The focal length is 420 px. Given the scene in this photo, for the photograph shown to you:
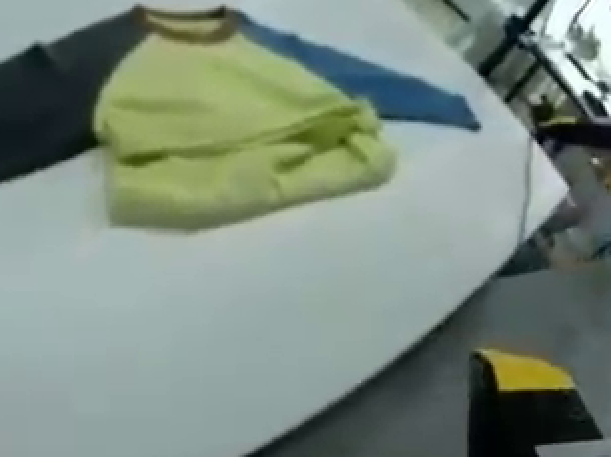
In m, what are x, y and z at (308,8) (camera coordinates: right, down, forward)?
(0.017, -0.362, 0.643)

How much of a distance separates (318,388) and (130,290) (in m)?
0.149

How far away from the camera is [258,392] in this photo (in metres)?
0.269

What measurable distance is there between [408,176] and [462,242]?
100mm

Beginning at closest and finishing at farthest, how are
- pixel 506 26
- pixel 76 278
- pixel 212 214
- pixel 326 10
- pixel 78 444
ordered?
pixel 78 444
pixel 76 278
pixel 212 214
pixel 326 10
pixel 506 26

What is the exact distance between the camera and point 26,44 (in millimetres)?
321

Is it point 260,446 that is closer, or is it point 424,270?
point 260,446

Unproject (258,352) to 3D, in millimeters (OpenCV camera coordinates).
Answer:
(-30, 86, 285)

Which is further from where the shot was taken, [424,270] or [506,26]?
[506,26]

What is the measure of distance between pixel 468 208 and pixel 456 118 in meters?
0.200

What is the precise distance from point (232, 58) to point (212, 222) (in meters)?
0.229

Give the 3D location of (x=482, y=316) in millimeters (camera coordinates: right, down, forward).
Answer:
(192, 96, 422)

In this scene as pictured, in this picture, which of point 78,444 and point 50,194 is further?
point 50,194

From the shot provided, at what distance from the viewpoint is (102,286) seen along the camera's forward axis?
0.828 feet

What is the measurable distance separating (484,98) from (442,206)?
43.9 cm

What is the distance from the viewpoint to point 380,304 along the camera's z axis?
363mm

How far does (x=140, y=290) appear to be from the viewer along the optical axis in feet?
0.869

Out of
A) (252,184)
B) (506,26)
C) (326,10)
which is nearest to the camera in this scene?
(252,184)

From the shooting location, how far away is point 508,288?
0.449 meters

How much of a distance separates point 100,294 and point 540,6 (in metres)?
1.167

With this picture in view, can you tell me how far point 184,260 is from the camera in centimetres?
29.4

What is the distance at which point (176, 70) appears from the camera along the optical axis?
39.4 centimetres

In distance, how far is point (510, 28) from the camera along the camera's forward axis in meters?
0.941
